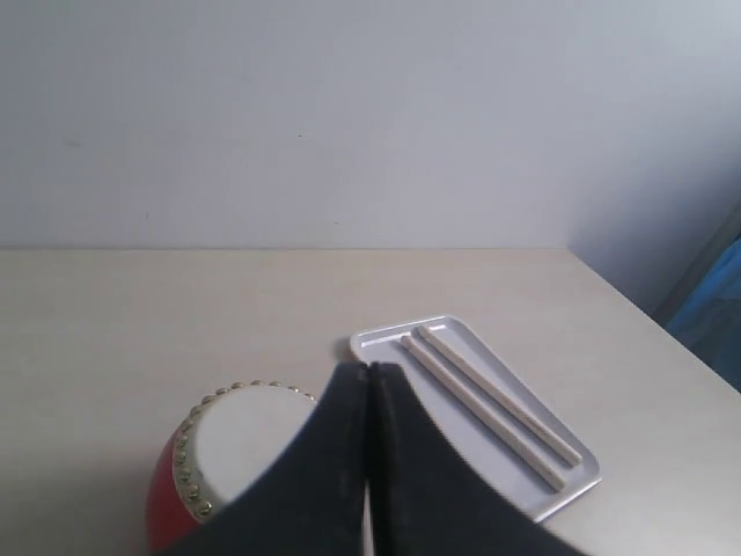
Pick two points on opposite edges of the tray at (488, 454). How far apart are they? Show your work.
Actual size ≈ 26.2 cm
Edge pixels: (395, 325), (575, 497)
Size in pixels = √((575 − 395)² + (497 − 325)²) = 249 px
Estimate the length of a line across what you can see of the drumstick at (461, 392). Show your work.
Actual size ≈ 22.9 cm
Edge pixels: (402, 337), (563, 487)
Size in pixels = √((563 − 402)² + (487 − 337)²) = 220 px
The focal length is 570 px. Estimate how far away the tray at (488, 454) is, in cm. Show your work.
Depth = focal length × actual size ÷ size in pixels = 570 × 26.2 ÷ 249 = 60.0 cm
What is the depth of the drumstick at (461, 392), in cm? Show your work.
Depth = focal length × actual size ÷ size in pixels = 570 × 22.9 ÷ 220 = 59.3 cm
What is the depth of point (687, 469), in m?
0.671
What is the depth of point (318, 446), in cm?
8.3
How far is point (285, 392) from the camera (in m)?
0.409
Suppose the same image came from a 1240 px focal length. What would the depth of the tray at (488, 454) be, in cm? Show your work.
Depth = focal length × actual size ÷ size in pixels = 1240 × 26.2 ÷ 249 = 130.5 cm
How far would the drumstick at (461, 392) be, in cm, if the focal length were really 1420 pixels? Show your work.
Depth = focal length × actual size ÷ size in pixels = 1420 × 22.9 ÷ 220 = 147.8 cm
